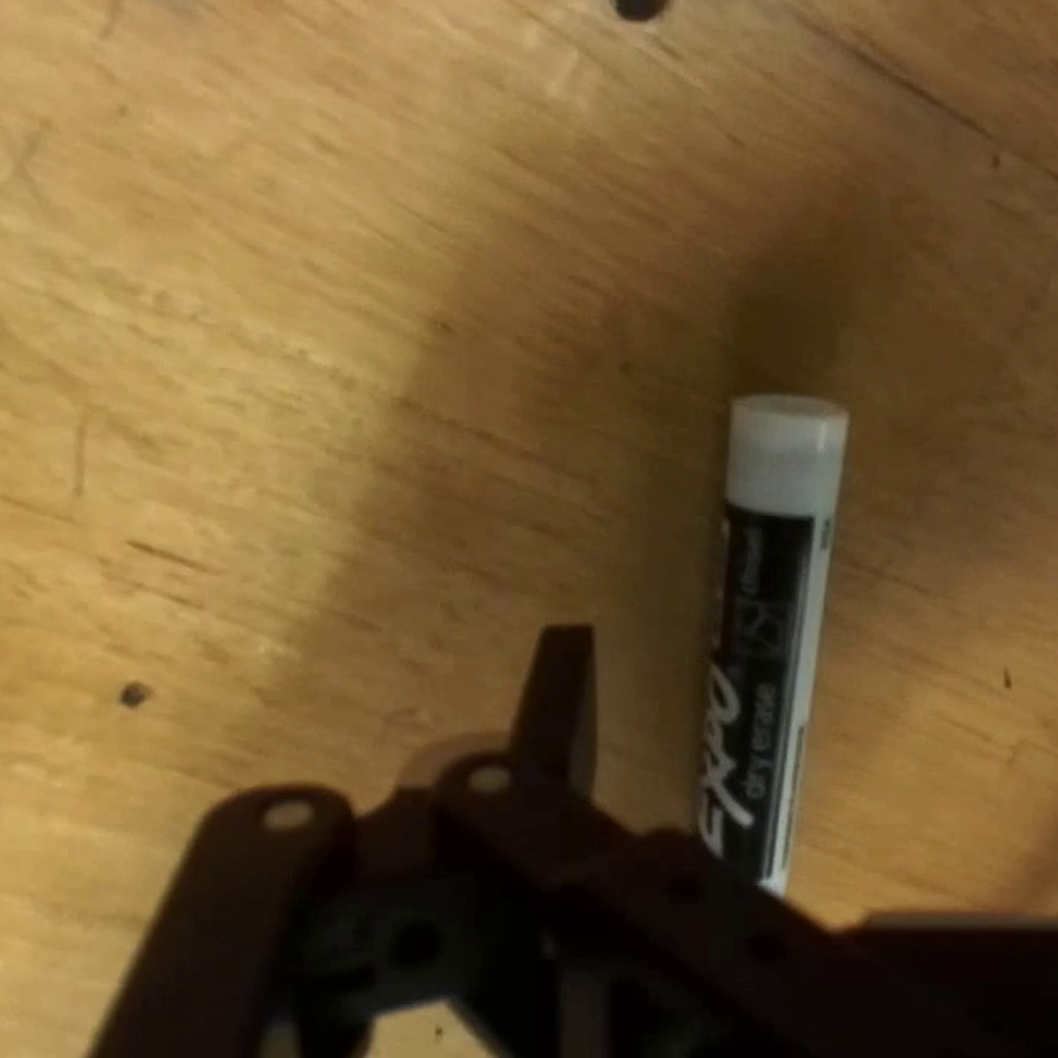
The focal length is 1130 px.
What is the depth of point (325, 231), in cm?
16.1
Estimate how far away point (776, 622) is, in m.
0.172
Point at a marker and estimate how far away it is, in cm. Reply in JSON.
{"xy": [789, 428], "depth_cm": 16.5}
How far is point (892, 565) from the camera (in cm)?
19.3
